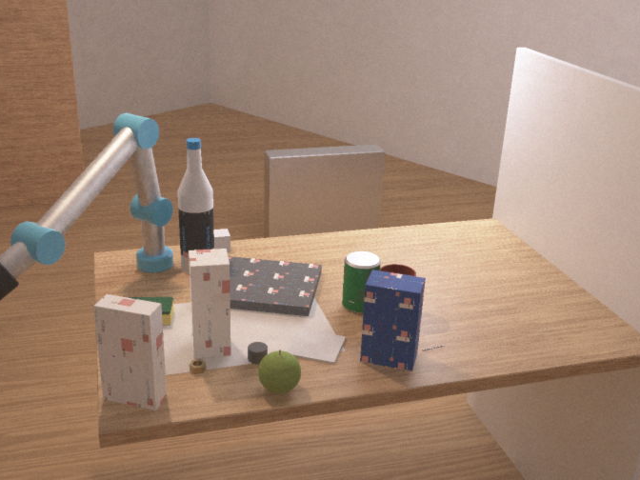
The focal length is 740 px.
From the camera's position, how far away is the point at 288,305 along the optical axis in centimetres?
150.0

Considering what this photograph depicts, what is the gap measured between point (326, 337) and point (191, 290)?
0.946 feet

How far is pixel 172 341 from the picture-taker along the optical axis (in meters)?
1.400

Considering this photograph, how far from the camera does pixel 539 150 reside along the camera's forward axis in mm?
1783

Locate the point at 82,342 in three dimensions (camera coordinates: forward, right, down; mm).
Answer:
(2496, -805, 347)

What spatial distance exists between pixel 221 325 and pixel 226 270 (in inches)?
4.39

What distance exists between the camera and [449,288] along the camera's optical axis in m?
1.639

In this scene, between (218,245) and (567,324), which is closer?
(567,324)

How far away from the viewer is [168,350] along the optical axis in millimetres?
1373

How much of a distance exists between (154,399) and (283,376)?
212mm

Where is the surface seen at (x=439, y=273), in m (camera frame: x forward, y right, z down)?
(1.701, 0.274, 0.077)

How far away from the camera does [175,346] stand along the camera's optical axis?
54.57 inches

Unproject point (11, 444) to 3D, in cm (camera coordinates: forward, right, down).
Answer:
(202.2, -84.7, 56.1)

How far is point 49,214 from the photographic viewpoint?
4.346ft

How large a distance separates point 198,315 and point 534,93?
0.993m

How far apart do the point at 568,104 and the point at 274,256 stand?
0.749 metres

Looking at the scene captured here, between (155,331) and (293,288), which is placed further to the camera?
(293,288)

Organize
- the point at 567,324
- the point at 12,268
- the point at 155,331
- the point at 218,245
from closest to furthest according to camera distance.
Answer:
the point at 155,331
the point at 12,268
the point at 567,324
the point at 218,245

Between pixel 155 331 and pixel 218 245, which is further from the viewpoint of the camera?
pixel 218 245

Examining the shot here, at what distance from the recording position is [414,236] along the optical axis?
188.6 centimetres

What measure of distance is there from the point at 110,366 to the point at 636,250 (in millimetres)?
1029

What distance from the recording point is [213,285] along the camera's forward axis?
1.296 m

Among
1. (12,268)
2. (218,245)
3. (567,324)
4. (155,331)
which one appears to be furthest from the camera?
(218,245)
